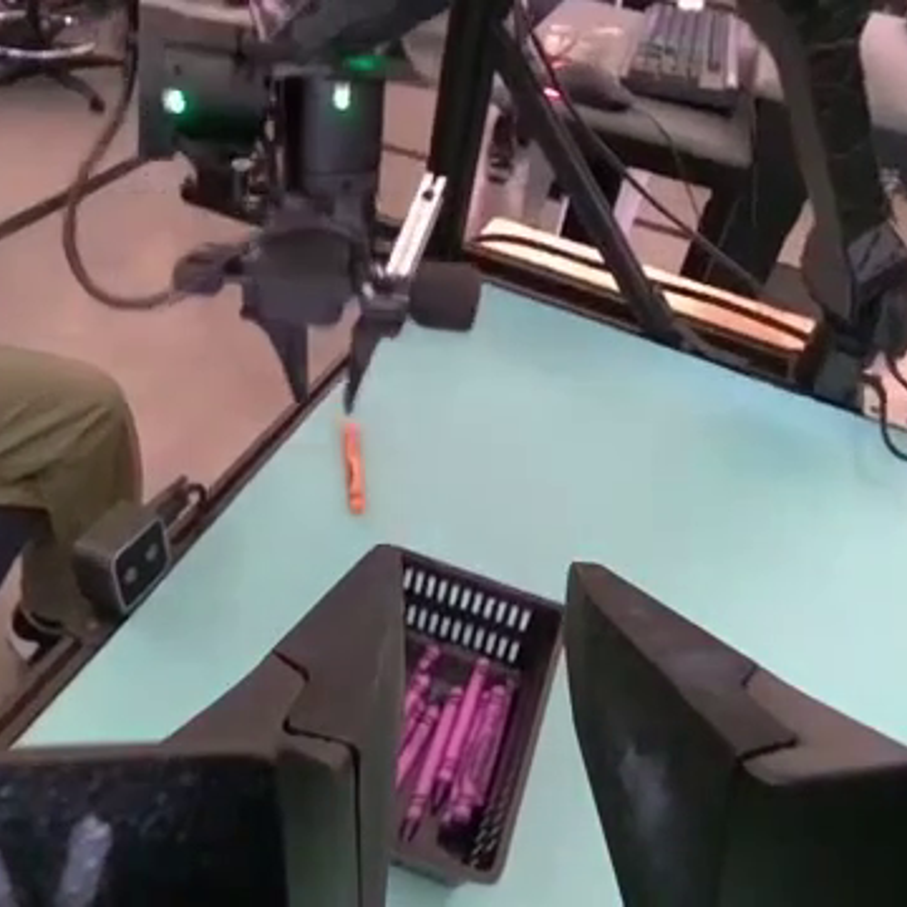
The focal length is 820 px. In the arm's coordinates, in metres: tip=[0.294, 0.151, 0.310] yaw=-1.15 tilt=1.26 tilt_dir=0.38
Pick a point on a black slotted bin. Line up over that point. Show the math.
Black slotted bin: pixel (479, 618)
Spot straight below the gripper: below the picture
Error right in the picture ≈ 0.051 m
Error up in the picture ≈ 0.232 m
Picture right, in the arm's axes = (cos(yaw), sin(yaw)) = (cos(-1.15), sin(-1.15)) = (0.408, -0.913)
Picture up, in the arm's axes = (-sin(yaw), cos(yaw)) = (0.913, 0.408)
Move = error right × picture right + error up × picture up = 0.051 × (0.408, -0.913) + 0.232 × (0.913, 0.408) = (0.233, 0.048) m
Goal = tip + move = (0.294, 0.151) + (0.233, 0.048) = (0.527, 0.199) m
Distance to move = √(0.233² + 0.048²) = 0.238 m
Lined up before the move (within 0.02 m)? 0.238 ≥ 0.02, so no
